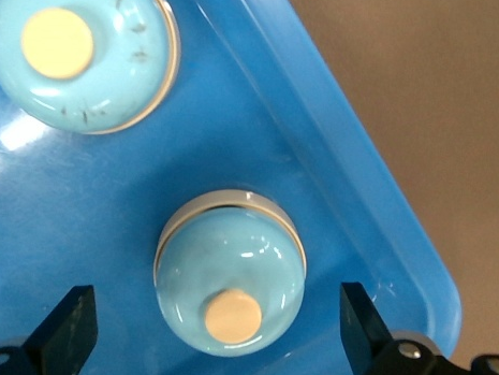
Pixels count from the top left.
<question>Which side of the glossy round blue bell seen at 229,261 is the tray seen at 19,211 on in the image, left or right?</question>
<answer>left</answer>
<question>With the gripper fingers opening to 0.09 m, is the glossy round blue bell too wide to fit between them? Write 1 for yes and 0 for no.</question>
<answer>0</answer>
